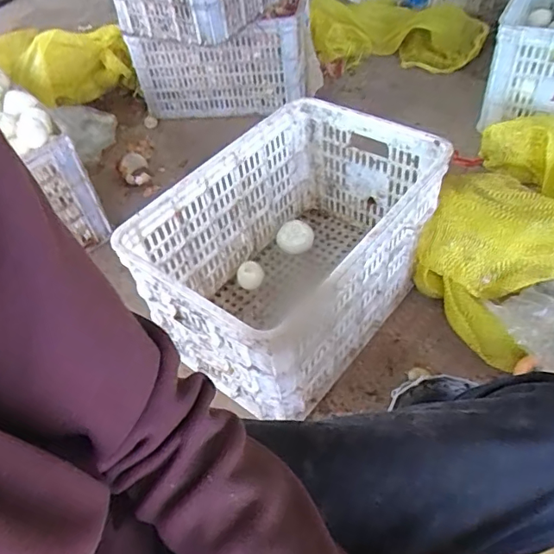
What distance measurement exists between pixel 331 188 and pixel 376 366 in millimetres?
406

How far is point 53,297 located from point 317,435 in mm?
224

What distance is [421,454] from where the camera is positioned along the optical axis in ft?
1.093

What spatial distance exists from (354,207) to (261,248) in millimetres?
222

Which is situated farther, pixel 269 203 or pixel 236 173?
pixel 269 203

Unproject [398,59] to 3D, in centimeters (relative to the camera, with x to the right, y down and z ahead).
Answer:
(35.2, -63.4, 146.8)

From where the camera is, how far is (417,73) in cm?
145.7

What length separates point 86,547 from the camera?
8.54 inches

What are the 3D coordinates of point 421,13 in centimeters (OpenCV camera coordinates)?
(39.9, -72.8, 139.7)

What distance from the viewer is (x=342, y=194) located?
1.085m

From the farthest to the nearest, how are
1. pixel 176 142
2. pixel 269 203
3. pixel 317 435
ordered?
pixel 176 142 → pixel 269 203 → pixel 317 435

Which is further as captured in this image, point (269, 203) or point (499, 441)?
point (269, 203)

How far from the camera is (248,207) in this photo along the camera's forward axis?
102.3cm

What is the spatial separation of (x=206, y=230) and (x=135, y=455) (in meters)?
0.698

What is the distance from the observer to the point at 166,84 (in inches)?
57.85

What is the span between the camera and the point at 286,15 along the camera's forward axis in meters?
1.305

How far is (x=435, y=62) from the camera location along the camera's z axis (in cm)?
145.5

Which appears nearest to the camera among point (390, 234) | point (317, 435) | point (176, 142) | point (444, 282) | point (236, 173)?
point (317, 435)

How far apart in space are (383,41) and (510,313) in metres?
0.971

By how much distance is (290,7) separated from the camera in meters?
1.372

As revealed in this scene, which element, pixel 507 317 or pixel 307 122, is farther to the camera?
pixel 307 122

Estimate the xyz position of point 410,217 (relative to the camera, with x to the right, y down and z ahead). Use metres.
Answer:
(0.219, -0.097, 0.822)

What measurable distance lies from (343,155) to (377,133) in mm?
110
